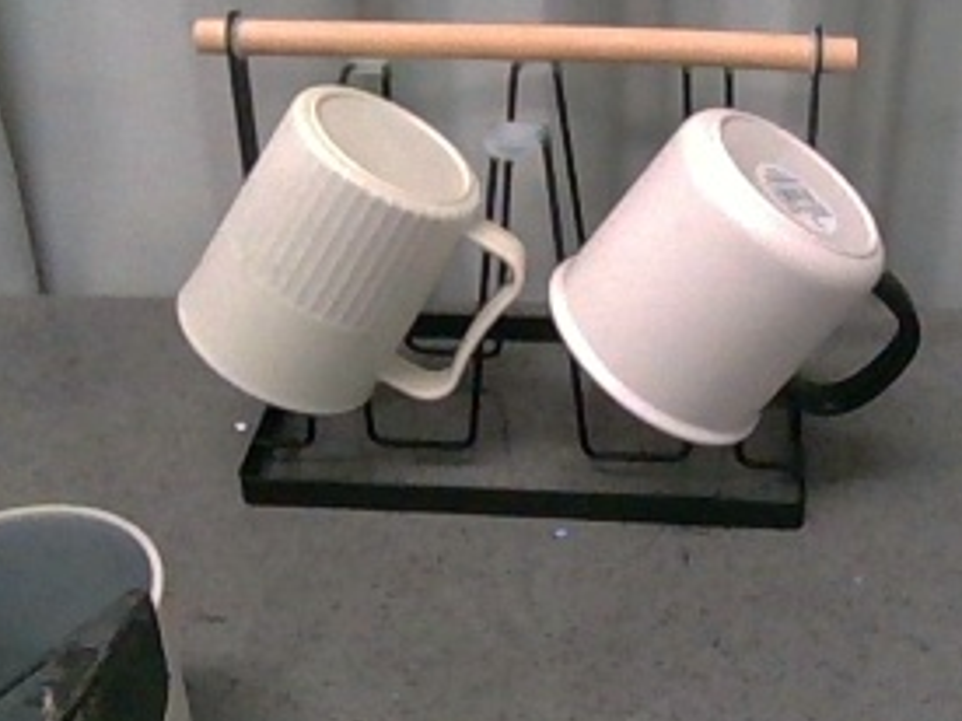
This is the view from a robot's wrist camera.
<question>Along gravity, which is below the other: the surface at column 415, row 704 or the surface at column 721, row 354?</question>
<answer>the surface at column 415, row 704</answer>
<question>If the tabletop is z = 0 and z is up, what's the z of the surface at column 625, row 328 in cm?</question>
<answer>10.5 cm</answer>
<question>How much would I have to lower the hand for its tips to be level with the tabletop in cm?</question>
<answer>28.1 cm</answer>
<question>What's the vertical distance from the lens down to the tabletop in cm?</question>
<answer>35.0 cm</answer>
